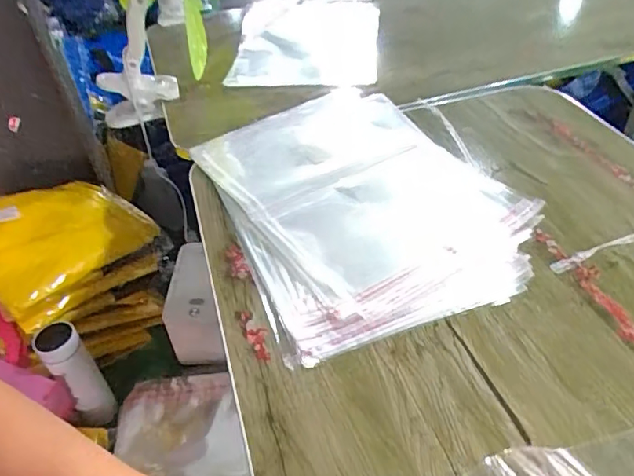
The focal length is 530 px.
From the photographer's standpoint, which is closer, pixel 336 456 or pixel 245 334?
pixel 336 456

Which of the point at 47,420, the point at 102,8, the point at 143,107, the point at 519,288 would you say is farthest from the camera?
the point at 102,8

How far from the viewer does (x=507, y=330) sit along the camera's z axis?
0.512 m

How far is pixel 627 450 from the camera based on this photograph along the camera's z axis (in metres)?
0.417

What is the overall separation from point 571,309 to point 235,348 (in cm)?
33.4

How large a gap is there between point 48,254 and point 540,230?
729 mm

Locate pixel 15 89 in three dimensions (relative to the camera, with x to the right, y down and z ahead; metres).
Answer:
(-0.506, -0.248, 0.885)

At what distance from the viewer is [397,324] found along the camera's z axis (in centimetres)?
51.9

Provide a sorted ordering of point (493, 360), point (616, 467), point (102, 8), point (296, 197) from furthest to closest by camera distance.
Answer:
1. point (102, 8)
2. point (296, 197)
3. point (493, 360)
4. point (616, 467)

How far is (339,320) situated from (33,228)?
58.6 cm

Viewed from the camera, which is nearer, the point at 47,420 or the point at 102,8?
the point at 47,420

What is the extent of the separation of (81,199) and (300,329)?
0.587 m

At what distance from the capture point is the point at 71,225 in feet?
2.834

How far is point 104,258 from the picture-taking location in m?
0.878

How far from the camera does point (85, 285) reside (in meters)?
0.865

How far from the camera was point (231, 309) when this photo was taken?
1.786 feet

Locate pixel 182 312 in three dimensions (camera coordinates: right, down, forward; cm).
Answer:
(-24.8, 13.7, 97.1)

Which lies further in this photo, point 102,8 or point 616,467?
point 102,8

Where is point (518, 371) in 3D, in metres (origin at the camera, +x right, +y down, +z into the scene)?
(0.181, 0.120, 0.475)

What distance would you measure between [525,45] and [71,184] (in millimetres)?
928

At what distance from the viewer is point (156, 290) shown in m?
1.033

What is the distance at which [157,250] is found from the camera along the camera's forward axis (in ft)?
3.137

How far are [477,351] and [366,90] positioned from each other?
1.874ft
